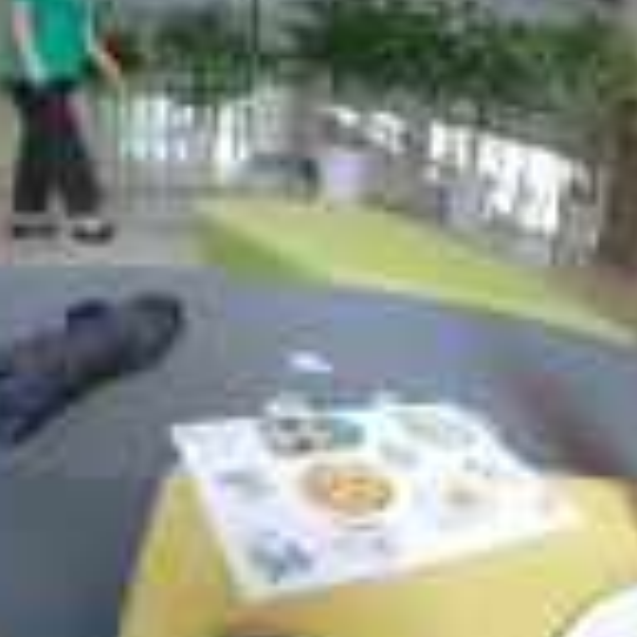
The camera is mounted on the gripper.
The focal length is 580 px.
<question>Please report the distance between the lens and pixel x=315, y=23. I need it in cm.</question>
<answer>351.0</answer>
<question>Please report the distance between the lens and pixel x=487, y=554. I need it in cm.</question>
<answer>26.8</answer>
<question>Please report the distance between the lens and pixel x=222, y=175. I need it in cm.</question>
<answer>489.1</answer>
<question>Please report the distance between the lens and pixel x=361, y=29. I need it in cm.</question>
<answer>343.9</answer>
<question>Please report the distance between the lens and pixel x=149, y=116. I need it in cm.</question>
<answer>567.0</answer>
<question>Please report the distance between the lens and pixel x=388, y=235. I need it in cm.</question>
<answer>119.0</answer>
